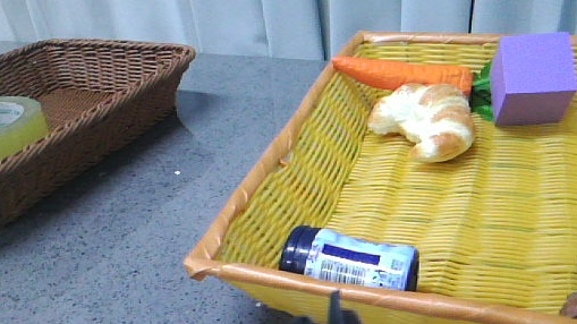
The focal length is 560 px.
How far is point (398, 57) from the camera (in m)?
0.578
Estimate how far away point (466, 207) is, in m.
0.436
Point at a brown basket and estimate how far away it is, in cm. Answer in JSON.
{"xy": [85, 97], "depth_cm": 68.1}
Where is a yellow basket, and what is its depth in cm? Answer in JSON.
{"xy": [501, 220], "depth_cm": 42.0}
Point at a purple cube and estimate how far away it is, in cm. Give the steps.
Pixel: (534, 81)
Edge pixels: (531, 34), (536, 124)
Apparent span = √((536 − 531)² + (124 − 34)²) = 90 px
Physical span ≈ 8.1 cm
Distance = focal length × physical span ÷ apparent span = 560 × 8.1 ÷ 90 = 50.4 cm
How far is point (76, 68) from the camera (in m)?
0.699
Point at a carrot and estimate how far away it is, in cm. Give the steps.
Pixel: (378, 73)
Edge pixels: (336, 69), (471, 81)
Apparent span = √((471 − 336)² + (81 − 69)²) = 136 px
Physical span ≈ 13.1 cm
Distance = focal length × physical span ÷ apparent span = 560 × 13.1 ÷ 136 = 53.9 cm
